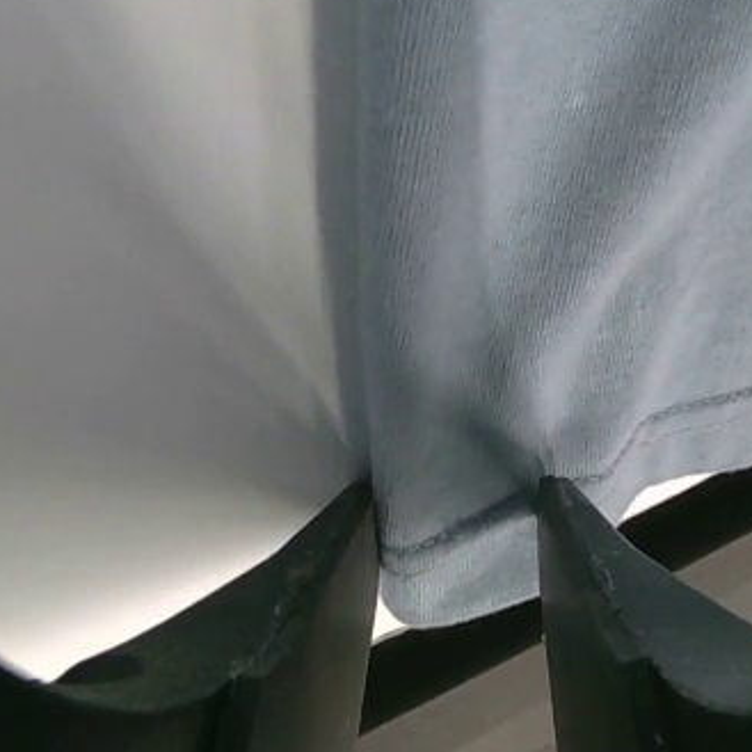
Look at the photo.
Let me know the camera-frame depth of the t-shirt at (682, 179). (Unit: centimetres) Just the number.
13.3
